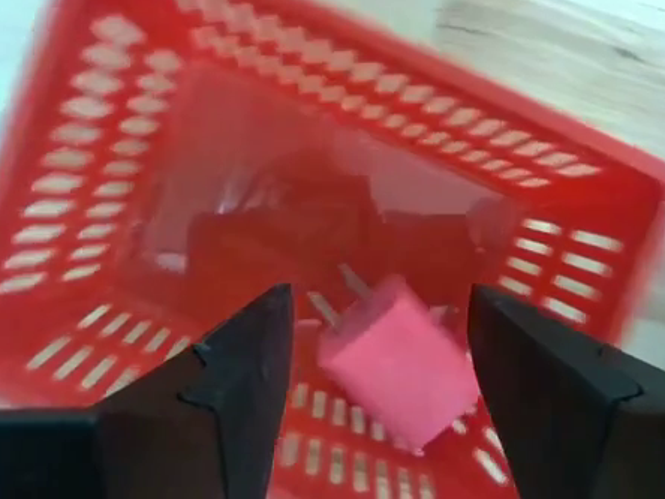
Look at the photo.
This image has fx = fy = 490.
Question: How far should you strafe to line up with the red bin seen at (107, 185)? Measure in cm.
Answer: I'd say 8 centimeters left.

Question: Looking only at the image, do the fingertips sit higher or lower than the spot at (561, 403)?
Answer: The fingertips are higher in the image.

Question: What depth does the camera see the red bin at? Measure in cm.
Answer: The red bin sits about 15 centimeters away.

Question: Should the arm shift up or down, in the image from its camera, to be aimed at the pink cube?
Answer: Shift down.

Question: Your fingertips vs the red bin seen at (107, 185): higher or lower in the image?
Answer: In the image, the fingertips appear lower than the red bin seen at (107, 185).

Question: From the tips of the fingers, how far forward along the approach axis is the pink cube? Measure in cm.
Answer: Estimated 2 centimeters.

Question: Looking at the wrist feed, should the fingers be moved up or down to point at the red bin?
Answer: It has to go up to point at the red bin.

